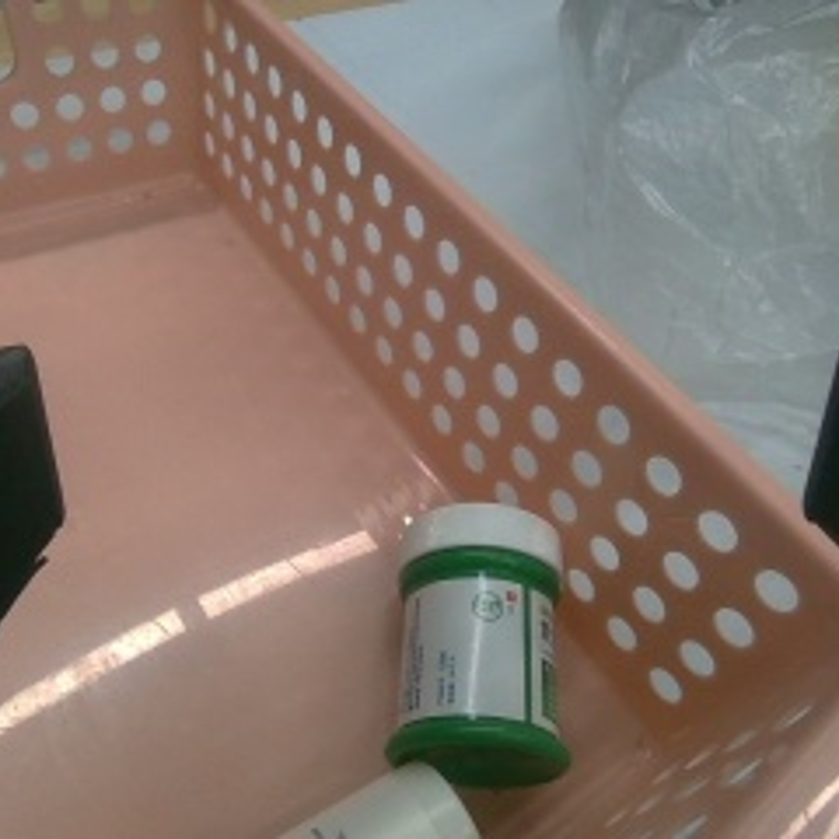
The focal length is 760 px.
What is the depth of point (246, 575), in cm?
20.4
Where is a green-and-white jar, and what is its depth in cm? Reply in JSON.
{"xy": [480, 637], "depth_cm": 16.1}
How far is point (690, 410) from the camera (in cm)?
15.0
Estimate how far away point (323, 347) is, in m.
0.26
